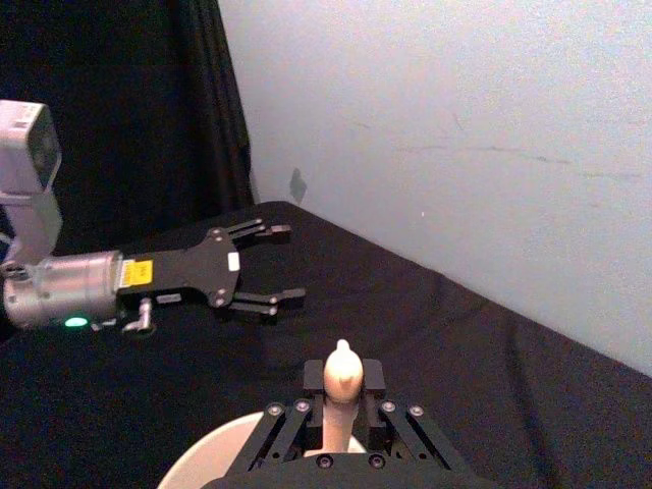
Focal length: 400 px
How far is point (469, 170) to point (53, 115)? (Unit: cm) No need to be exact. 76
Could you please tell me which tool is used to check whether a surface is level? A spirit level
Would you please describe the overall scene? A black gripper at the bottom holds a pale, rounded-tip object above a whitish round container. Another robot arm reaches in from the left over a black cloth. A dark curtain and a pale wall stand behind them.
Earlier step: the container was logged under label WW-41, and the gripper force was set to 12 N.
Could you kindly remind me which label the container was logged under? WW-41
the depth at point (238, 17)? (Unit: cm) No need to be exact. 77
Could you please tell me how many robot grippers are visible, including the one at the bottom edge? Two grippers
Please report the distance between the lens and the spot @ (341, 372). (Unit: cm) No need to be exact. 15
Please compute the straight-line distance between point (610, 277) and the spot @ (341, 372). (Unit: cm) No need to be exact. 33
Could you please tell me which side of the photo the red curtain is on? The curtain is on the left, but it's black, not red.
